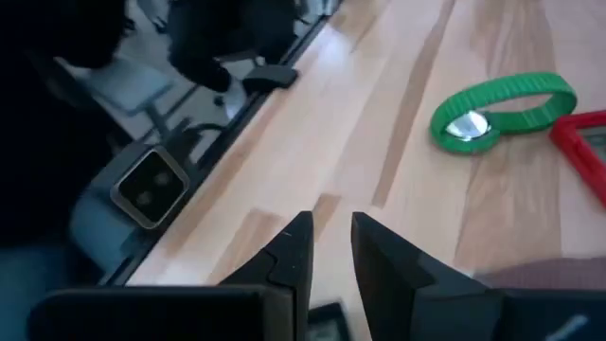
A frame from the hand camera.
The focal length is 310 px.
Input: I need the distance from the fingertips to the red gadget. [mm] Roughly is fine. Just the number.
Output: 177
Input: How much do I need to move up or down, in my own frame, to center the gripper on the green watch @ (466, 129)? [mm] Roughly is fine. Just the number. Positive means up.
Output: +11
Input: How far forward, along the gripper's axis, is the green watch from the tips of the jaws? [mm] Roughly is fine. Just the number.
Output: 105
Input: Is the green watch further left than the gripper is? (Y/N)
Output: N.
